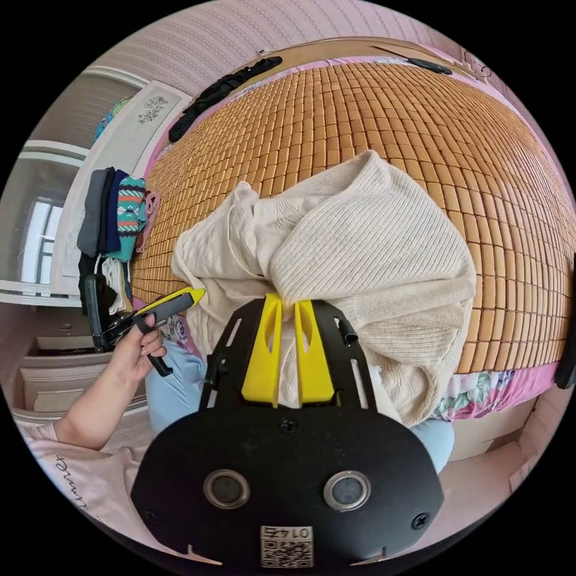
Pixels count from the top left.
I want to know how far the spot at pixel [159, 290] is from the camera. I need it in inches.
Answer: Roughly 15.2 in.
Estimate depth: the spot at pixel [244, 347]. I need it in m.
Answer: Roughly 0.076 m.
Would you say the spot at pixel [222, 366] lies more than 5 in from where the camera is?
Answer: No.
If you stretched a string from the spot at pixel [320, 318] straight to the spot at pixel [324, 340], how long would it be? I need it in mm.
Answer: Roughly 16 mm.
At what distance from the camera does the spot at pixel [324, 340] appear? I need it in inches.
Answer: Roughly 3.2 in.
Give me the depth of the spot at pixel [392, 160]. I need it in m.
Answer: Roughly 0.150 m.
